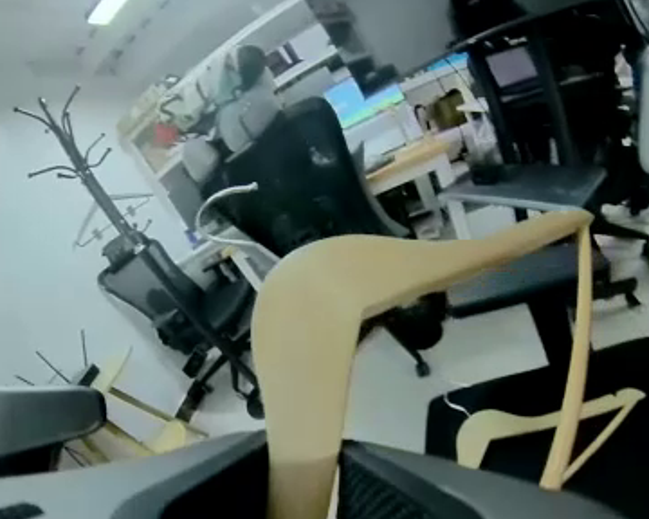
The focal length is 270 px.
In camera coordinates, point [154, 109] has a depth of 185 centimeters.
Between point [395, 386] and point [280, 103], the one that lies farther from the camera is point [395, 386].
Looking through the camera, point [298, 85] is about 146 centimeters away.
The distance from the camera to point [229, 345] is 165 centimeters.
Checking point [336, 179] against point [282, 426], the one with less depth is point [282, 426].
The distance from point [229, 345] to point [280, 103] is 146 centimeters.
